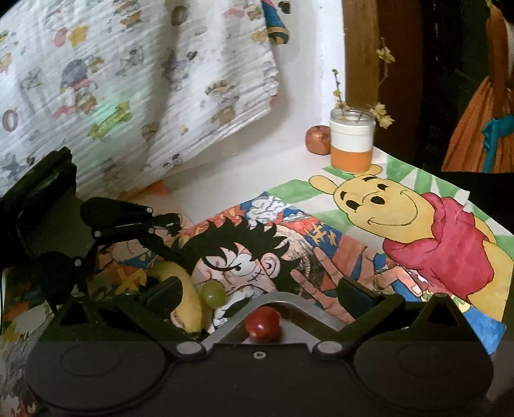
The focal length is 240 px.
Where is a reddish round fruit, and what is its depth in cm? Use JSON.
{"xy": [263, 322], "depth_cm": 18.9}
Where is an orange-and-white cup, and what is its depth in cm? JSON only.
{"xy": [352, 128], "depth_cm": 36.1}
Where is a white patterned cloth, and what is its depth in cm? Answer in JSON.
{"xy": [132, 84], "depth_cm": 26.3}
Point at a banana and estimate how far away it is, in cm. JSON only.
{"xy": [188, 313], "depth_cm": 20.2}
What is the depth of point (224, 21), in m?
0.274
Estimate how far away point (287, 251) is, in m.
0.284
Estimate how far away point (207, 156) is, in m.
0.428
